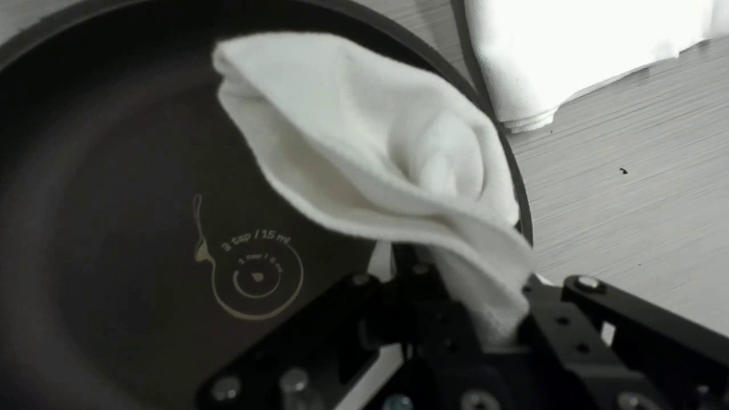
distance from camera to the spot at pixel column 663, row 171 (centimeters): 32.8
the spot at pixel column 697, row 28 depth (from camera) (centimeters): 28.8
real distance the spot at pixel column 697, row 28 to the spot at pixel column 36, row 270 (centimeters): 44.8
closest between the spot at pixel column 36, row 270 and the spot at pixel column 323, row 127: spot at pixel column 323, row 127
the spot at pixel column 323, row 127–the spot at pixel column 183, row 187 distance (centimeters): 16.2
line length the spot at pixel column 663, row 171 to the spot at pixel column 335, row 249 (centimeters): 26.5
